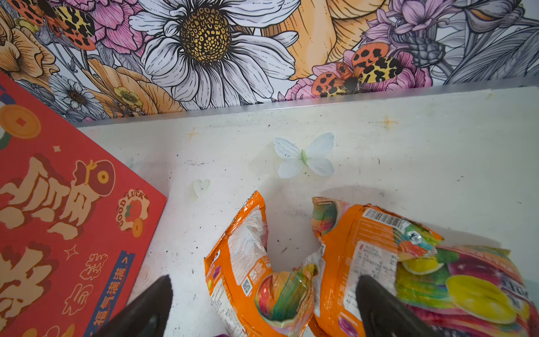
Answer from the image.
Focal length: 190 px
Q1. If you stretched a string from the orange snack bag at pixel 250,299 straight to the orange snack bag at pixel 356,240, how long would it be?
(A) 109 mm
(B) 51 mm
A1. (A) 109 mm

